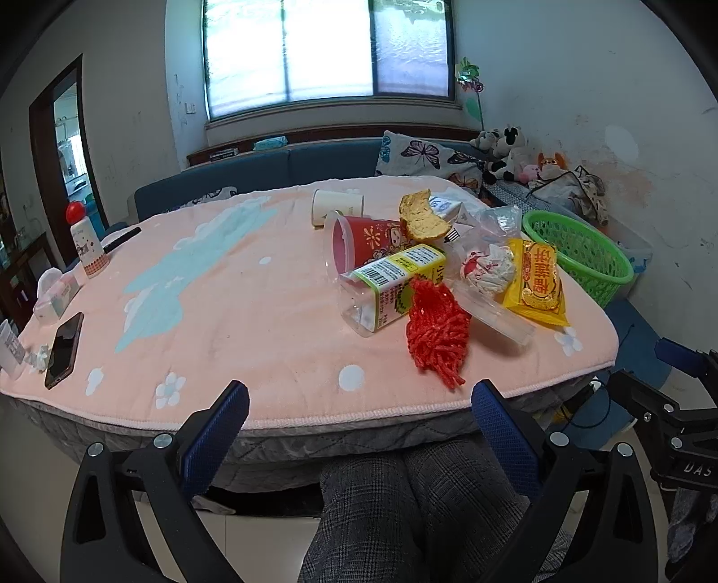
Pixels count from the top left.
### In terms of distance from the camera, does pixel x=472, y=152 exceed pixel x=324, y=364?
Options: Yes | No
Yes

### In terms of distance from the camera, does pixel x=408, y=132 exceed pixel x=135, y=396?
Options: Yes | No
Yes

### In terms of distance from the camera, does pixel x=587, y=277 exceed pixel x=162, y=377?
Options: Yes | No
Yes

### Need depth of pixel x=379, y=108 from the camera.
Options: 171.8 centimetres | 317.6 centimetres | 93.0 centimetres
171.8 centimetres

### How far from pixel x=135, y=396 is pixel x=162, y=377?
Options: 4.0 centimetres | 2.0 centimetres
4.0 centimetres

